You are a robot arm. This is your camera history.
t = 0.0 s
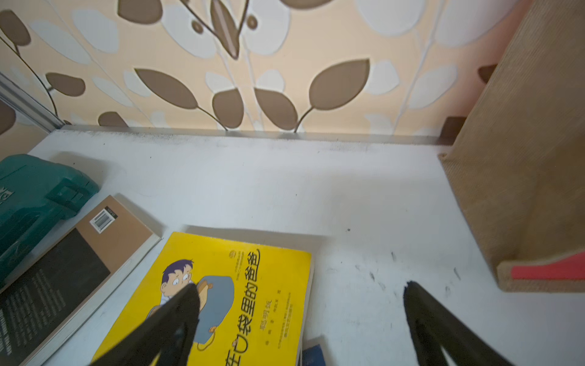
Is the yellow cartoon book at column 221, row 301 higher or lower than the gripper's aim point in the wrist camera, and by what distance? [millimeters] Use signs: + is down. 135
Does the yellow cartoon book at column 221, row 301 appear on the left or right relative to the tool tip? left
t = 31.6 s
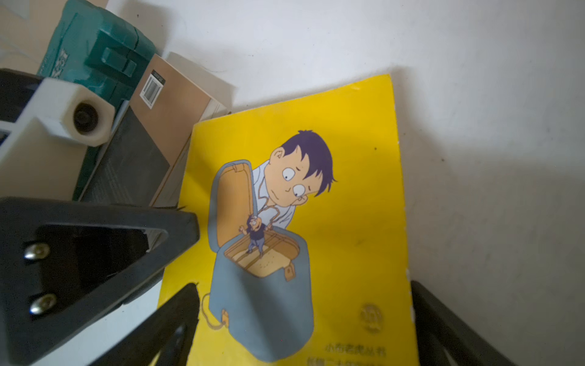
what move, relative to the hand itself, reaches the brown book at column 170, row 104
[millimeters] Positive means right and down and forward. [-119, -61, 134]
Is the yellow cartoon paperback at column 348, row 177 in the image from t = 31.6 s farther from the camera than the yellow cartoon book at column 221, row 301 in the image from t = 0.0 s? No
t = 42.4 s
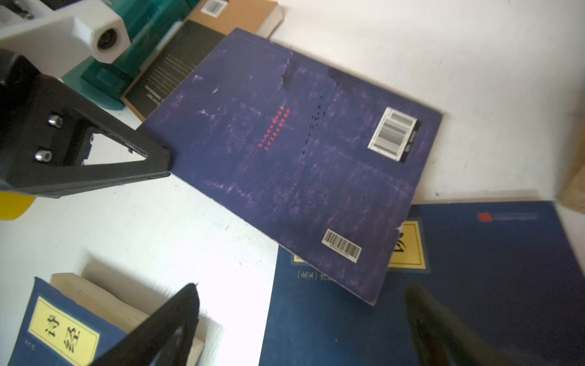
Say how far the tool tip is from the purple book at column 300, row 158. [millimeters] 93
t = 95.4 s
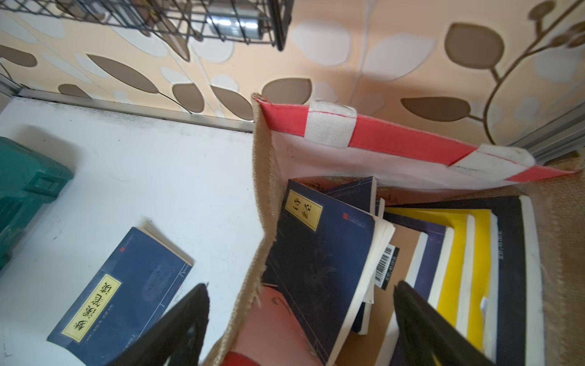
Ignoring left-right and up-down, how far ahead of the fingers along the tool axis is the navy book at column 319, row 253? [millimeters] 124
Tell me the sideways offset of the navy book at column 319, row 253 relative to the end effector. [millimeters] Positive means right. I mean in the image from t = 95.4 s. 25
